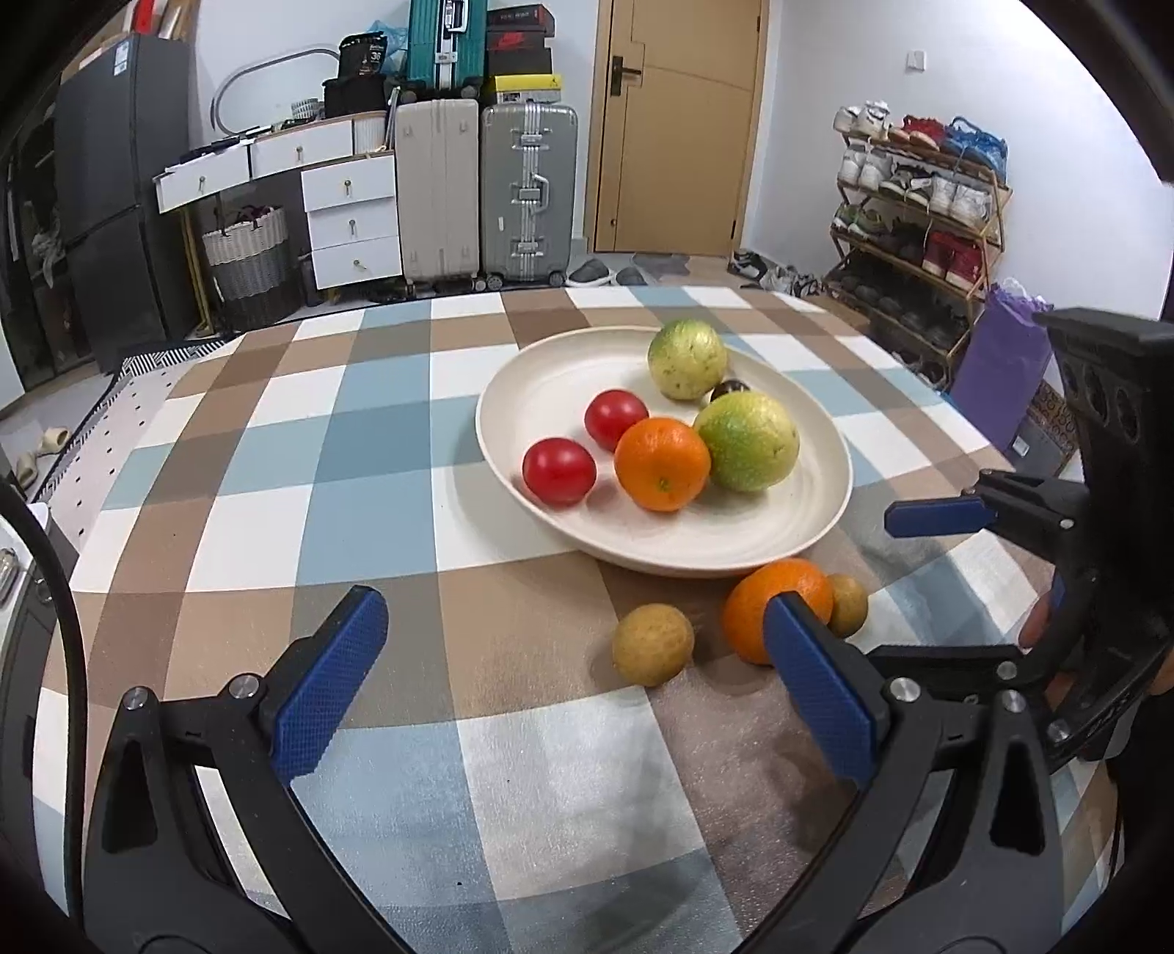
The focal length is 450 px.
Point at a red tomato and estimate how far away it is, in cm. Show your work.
Location: (613, 412)
Endpoints: (591, 437), (633, 394)
Apparent size = sqrt((633 - 591)**2 + (437 - 394)**2) = 60 px
Physical size ~ 3.5 cm
Distance from the camera = focal length * physical size / apparent size = 450 * 3.5 / 60 = 26.2 cm
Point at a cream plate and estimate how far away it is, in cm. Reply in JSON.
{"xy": [540, 395], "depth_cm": 30.0}
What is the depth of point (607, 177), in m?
2.063
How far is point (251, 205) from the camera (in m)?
1.394
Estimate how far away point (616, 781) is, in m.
0.139
